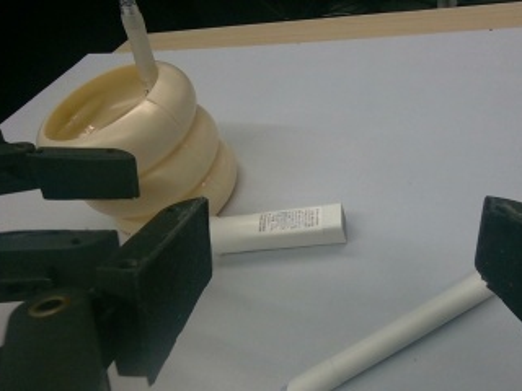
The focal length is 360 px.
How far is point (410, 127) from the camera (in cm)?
27.1
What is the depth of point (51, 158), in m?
0.148
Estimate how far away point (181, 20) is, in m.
1.423
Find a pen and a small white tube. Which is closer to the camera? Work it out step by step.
Pen: at (132, 18), depth ≈ 20.2 cm
Small white tube: at (468, 292), depth ≈ 17.2 cm
Depths: 17.2 < 20.2
Closer: small white tube
